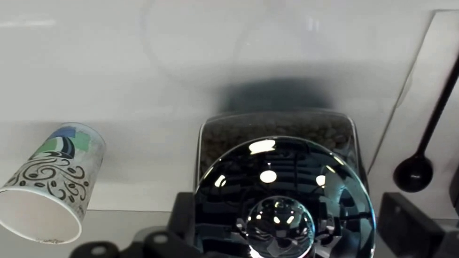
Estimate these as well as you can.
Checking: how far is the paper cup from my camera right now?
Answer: Roughly 35.8 cm from the viewpoint.
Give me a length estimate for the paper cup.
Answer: Maybe 13.1 cm.
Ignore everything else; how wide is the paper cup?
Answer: 7.6 cm
